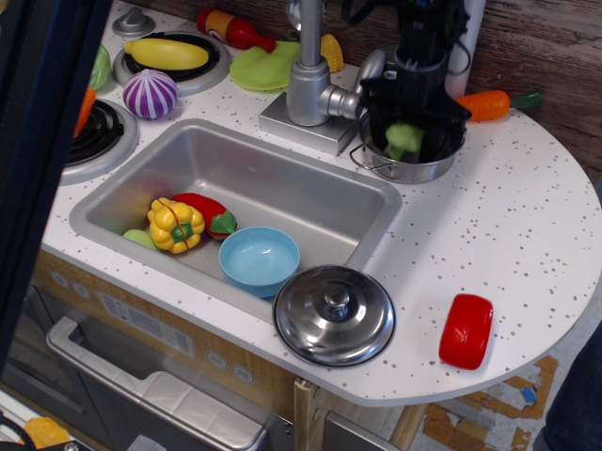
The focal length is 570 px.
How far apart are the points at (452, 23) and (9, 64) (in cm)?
34.2
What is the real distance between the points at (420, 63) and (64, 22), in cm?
34.5
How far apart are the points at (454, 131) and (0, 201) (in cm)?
40.6
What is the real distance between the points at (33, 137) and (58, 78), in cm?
1.8
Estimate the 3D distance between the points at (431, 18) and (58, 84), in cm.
33.7
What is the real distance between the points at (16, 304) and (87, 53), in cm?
8.0
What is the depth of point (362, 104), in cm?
52.9
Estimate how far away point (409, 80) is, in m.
0.470
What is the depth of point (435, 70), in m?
0.451
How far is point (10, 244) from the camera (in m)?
0.167
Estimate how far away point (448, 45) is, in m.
0.436
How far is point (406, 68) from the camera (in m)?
0.451
